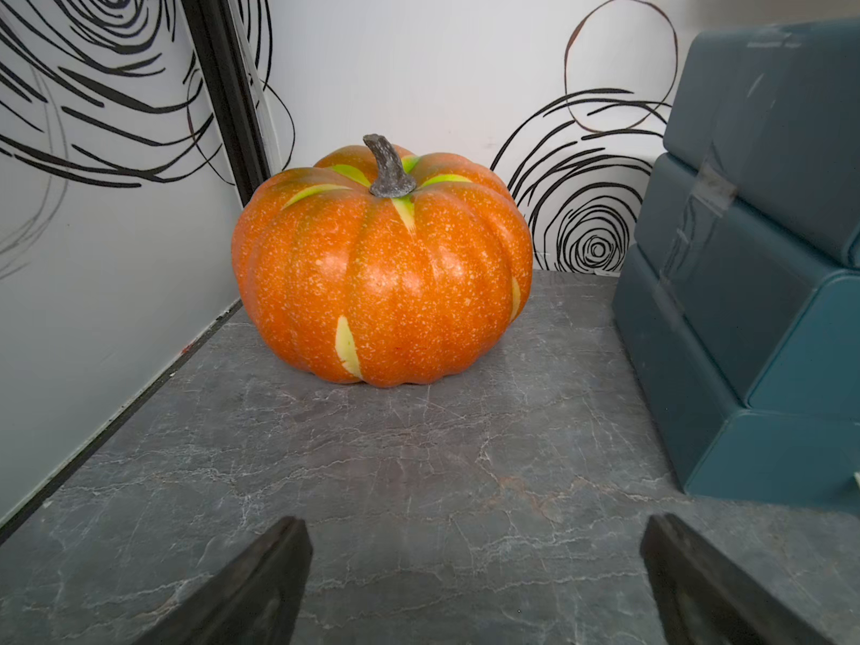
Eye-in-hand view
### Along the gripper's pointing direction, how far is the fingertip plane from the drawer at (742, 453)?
8.8 cm

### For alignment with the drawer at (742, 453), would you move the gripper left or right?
right

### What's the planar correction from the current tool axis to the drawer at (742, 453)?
right 15.0 cm, then down 6.3 cm

